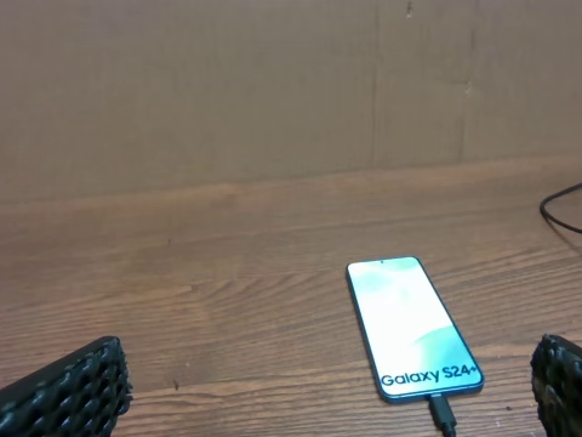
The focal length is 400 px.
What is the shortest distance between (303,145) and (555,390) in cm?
55.8

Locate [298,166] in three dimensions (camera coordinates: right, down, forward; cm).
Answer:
(1.4, -8.2, 62.9)

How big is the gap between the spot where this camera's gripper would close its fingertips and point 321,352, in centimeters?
23.3

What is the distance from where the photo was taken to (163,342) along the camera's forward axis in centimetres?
34.1

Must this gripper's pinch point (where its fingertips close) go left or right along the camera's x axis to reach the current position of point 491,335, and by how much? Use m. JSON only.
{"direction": "right", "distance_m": 0.160}

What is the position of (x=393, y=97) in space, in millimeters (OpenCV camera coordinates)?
(156, -183, 588)

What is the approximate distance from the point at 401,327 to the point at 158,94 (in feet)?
1.512

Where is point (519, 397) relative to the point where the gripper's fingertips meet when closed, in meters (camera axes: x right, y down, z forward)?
(0.154, 0.091, 0.167)

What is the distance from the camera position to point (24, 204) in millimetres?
618

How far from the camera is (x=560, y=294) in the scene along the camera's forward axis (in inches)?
13.55

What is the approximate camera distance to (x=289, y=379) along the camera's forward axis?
11.67 inches

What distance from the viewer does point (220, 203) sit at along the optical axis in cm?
56.7

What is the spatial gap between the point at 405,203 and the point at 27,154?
0.551m

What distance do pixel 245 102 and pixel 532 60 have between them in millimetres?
436

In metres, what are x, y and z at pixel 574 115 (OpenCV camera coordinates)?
(0.462, -0.168, 0.608)

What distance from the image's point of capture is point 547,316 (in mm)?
323

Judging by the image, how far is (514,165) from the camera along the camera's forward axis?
0.601 m

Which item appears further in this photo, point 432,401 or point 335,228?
point 335,228

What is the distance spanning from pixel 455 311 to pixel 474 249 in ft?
0.349

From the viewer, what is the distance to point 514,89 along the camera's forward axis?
1.922 feet

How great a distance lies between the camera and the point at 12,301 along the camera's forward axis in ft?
1.346

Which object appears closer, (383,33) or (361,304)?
(361,304)

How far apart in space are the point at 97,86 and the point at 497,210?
22.22 inches

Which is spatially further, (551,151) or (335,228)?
(551,151)

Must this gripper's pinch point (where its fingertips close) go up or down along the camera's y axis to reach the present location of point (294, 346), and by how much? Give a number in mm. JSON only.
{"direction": "down", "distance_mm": 71}

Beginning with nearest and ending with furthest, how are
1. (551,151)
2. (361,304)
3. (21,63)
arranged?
(361,304)
(21,63)
(551,151)

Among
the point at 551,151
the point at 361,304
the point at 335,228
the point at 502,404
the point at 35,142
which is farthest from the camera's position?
the point at 551,151
